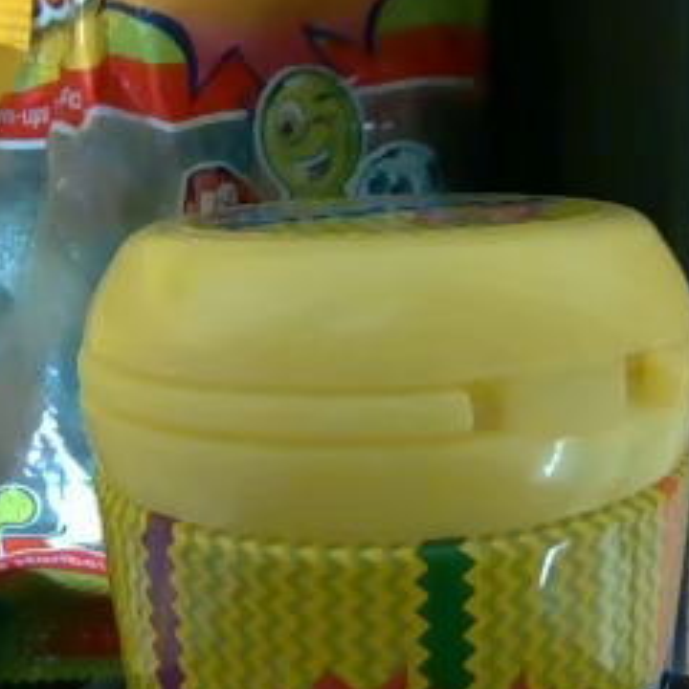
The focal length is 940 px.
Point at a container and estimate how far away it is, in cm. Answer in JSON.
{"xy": [391, 377], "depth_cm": 6.4}
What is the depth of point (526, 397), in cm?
6.6
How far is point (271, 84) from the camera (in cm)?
13.8
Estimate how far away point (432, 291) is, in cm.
6.6
